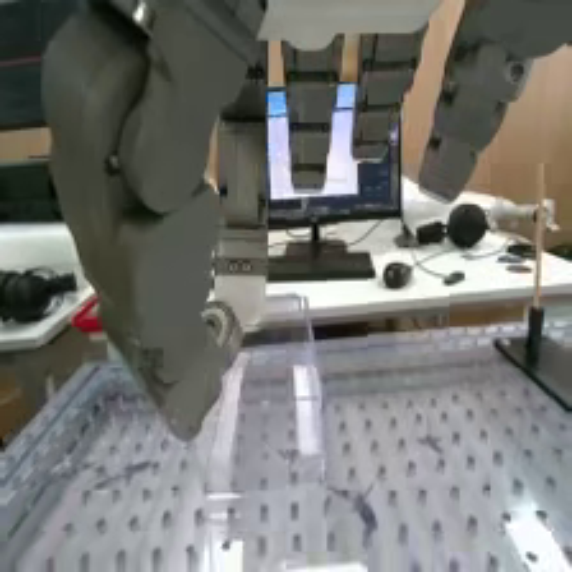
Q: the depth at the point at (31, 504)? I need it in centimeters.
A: Roughly 28.1 cm.
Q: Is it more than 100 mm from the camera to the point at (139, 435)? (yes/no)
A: Yes
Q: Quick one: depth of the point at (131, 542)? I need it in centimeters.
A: The camera is 24.7 cm from the point at (131, 542).
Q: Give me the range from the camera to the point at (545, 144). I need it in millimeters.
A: Approximately 2633 mm.
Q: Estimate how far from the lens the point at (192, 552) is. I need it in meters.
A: Roughly 0.237 m from the viewpoint.
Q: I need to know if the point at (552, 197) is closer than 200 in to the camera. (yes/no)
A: Yes
